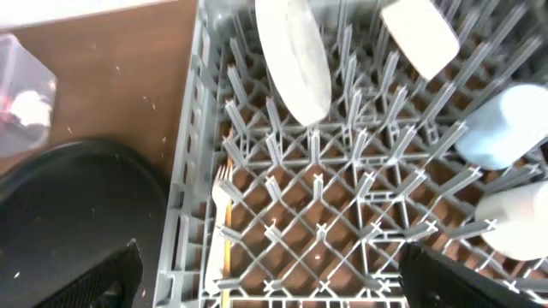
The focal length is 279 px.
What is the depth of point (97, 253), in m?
0.397
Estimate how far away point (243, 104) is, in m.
0.453
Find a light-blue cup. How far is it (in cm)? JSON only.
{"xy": [505, 124], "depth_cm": 28.5}
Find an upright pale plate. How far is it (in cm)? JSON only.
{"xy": [295, 54], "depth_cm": 28.3}
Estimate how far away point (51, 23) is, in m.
0.635
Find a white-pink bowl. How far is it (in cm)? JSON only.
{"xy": [521, 224], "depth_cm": 26.0}
